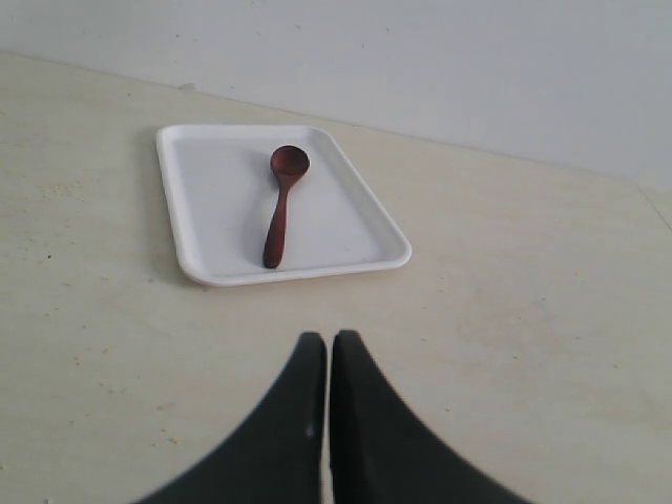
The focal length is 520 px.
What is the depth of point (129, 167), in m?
0.497
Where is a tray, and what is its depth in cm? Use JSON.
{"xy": [221, 186], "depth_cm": 49.5}
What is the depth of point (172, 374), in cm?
31.7
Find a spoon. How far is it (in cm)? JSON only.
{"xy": [290, 163], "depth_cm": 51.9}
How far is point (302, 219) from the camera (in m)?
0.474
